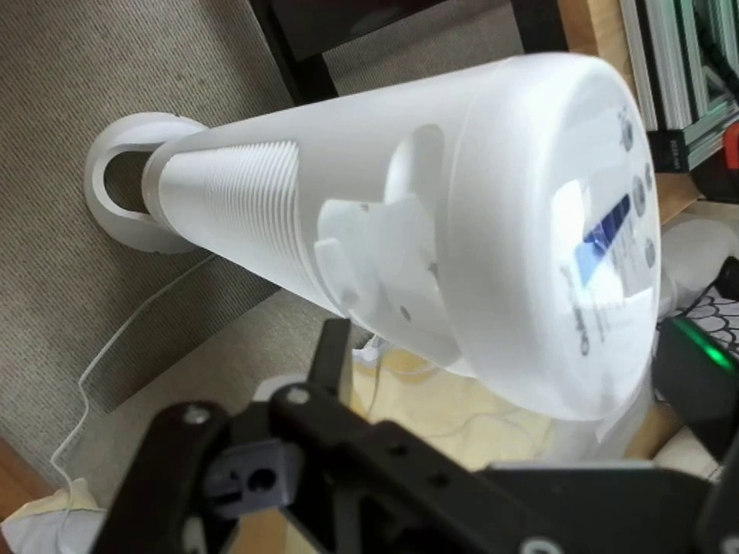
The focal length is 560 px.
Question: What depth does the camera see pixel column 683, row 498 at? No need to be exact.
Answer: That's 9 centimetres.

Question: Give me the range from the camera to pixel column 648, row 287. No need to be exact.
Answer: 21 centimetres from the camera.

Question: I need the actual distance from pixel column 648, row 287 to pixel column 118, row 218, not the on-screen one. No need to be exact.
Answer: Roughly 92 centimetres.

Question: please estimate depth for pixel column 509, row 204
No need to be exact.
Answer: I'd estimate 14 centimetres.

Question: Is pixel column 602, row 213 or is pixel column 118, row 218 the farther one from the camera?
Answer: Pixel column 118, row 218 is further.

